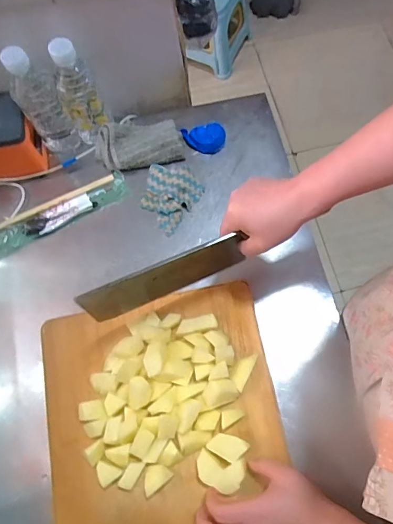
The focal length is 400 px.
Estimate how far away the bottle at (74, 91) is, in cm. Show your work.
Edge pixels: (51, 39), (95, 143)
Actual size ~ 16.6 cm
Apparent size = sqrt((95 - 51)**2 + (143 - 39)**2) = 113 px
Depth = focal length * actual size / apparent size = 400 * 16.6 / 113 = 58.8 cm
